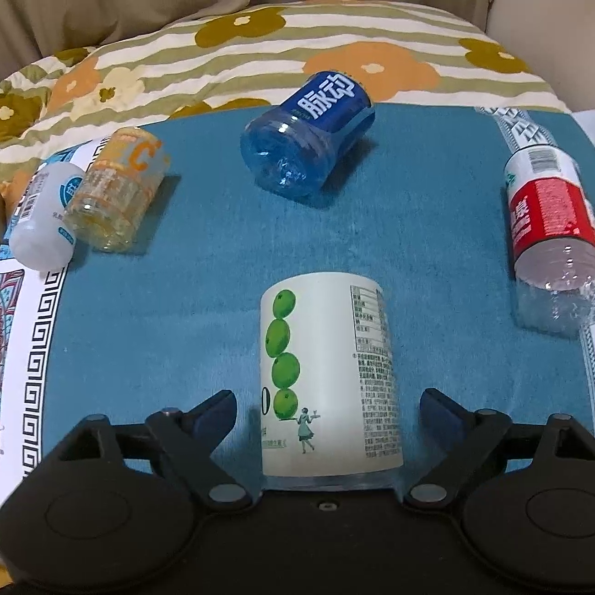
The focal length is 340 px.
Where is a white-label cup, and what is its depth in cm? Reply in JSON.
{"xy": [328, 385], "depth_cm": 12.1}
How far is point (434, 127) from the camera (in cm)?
26.3
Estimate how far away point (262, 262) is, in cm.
21.5
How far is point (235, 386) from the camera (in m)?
0.19
